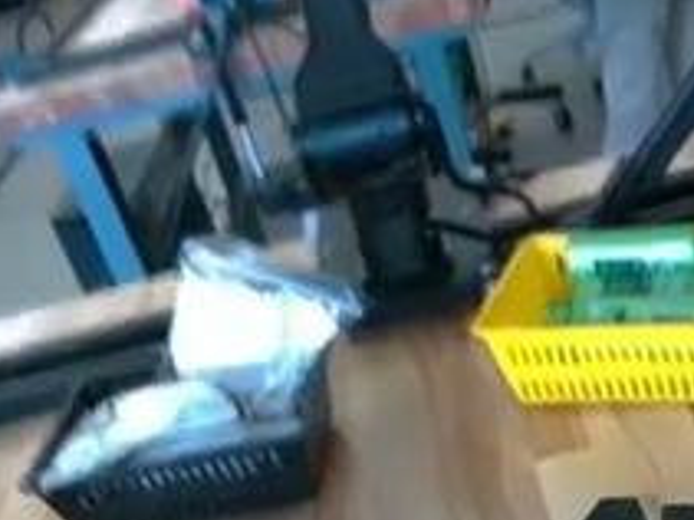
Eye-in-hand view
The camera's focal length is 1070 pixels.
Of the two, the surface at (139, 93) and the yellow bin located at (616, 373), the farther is the surface at (139, 93).
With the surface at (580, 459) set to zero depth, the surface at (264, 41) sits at 139 centimeters.
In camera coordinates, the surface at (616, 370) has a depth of 57 centimeters.
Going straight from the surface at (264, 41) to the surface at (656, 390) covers 147 centimeters.
